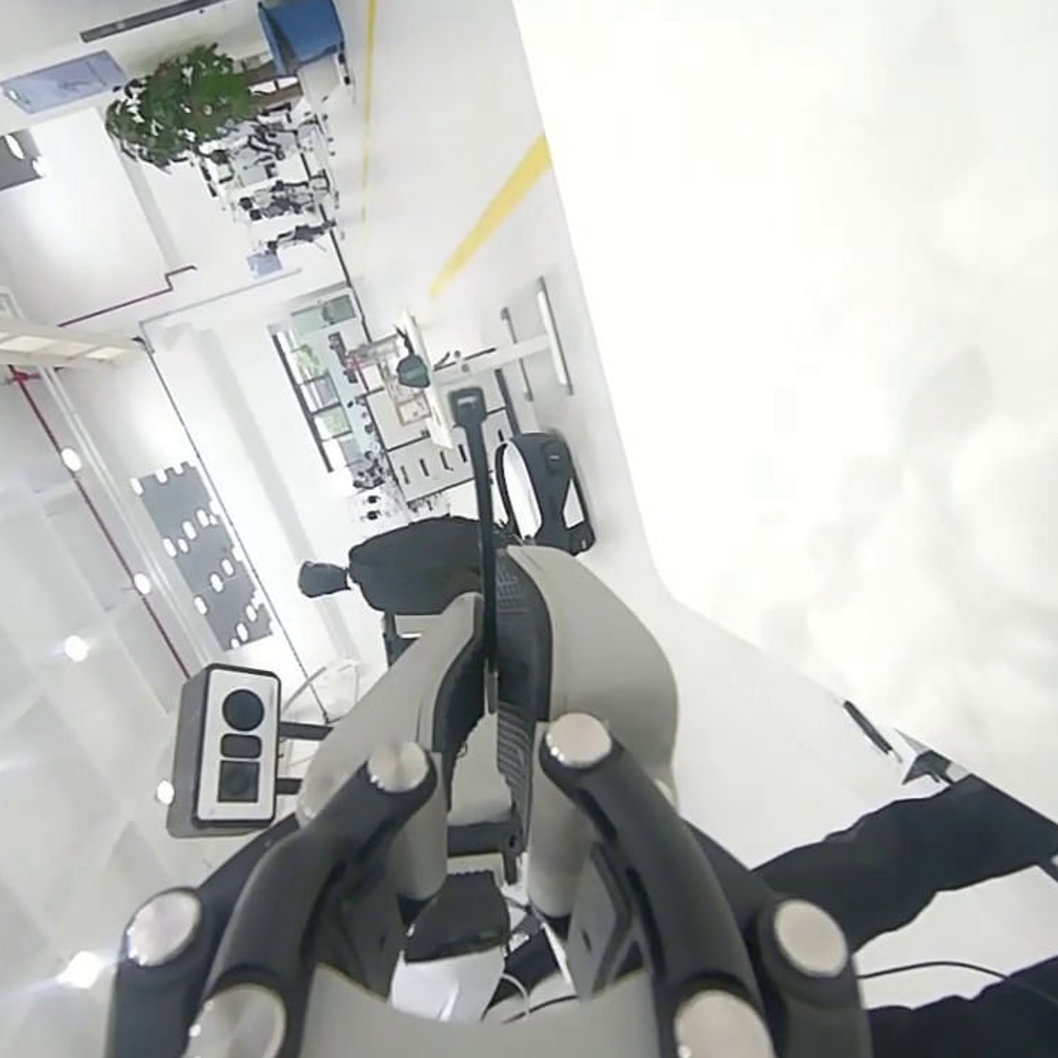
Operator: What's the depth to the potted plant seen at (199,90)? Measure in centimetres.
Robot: ~434.3 cm
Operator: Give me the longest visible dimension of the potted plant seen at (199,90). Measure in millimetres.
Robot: ~1015 mm
